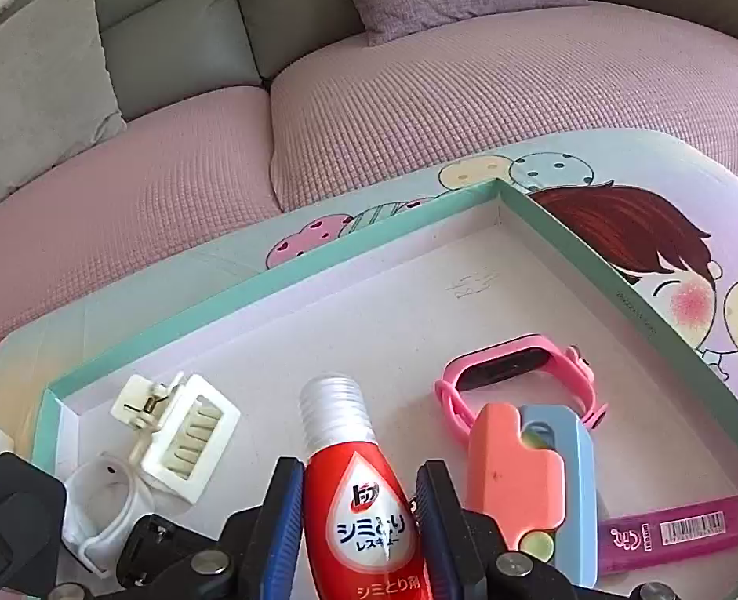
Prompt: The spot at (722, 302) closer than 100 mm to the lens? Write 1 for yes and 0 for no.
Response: 0

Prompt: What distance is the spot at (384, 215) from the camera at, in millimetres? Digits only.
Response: 313

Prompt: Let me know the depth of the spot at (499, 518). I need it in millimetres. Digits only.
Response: 126

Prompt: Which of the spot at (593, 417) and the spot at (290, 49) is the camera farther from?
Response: spot at (290, 49)

